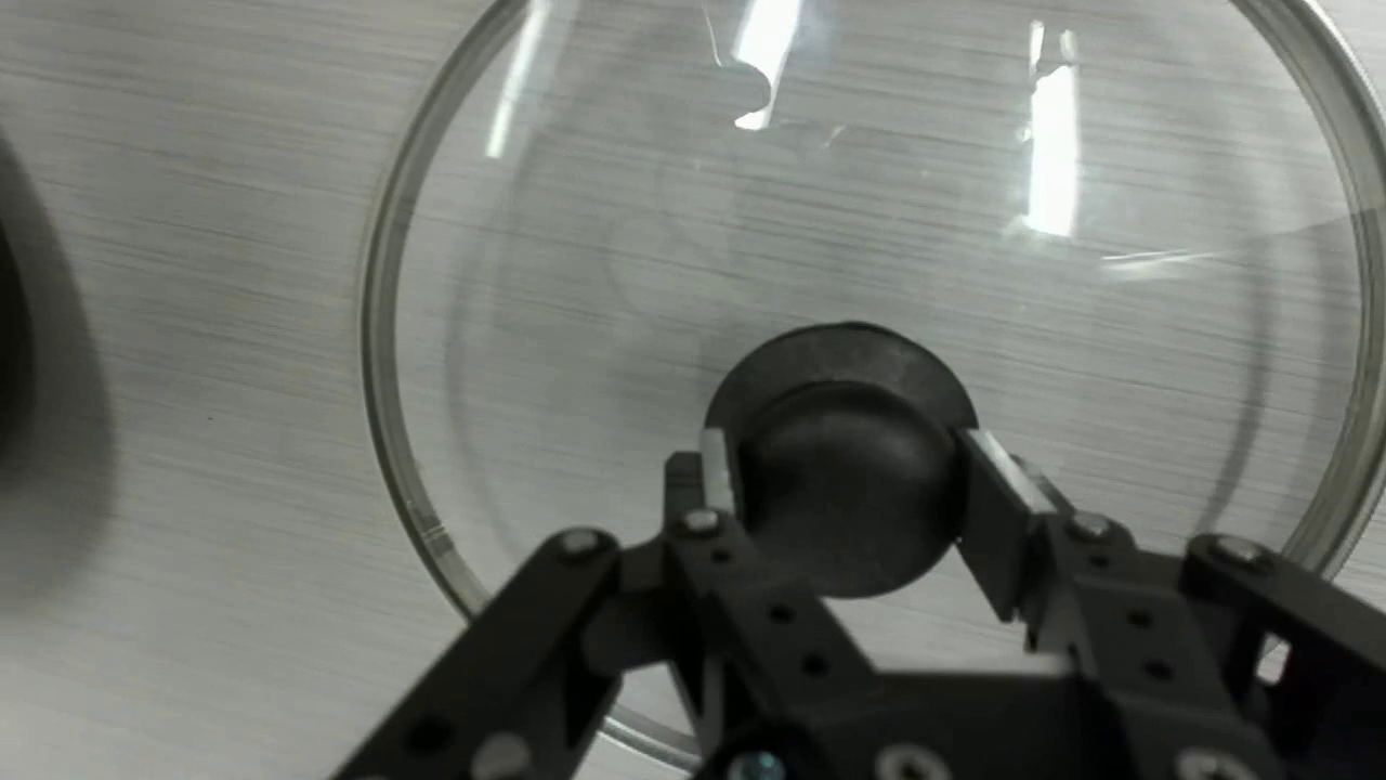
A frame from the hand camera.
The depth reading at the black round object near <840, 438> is six inches.
